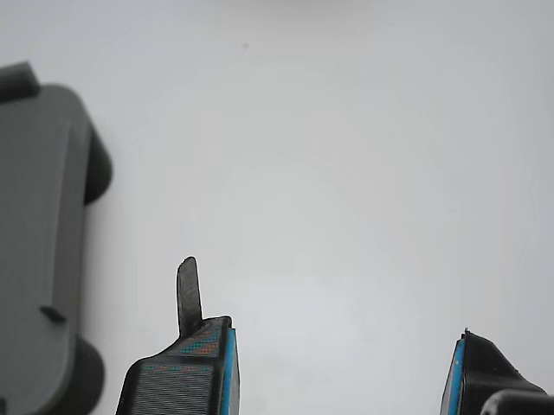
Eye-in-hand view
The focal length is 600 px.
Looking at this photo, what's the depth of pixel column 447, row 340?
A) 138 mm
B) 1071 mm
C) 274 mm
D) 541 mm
C) 274 mm
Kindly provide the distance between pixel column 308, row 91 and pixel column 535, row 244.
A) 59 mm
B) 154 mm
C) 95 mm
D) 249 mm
B) 154 mm
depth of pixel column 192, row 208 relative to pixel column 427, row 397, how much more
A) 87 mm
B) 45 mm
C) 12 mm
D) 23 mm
B) 45 mm
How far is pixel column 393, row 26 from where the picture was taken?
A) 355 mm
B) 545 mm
A) 355 mm
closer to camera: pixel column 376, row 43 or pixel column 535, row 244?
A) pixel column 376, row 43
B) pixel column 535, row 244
B) pixel column 535, row 244
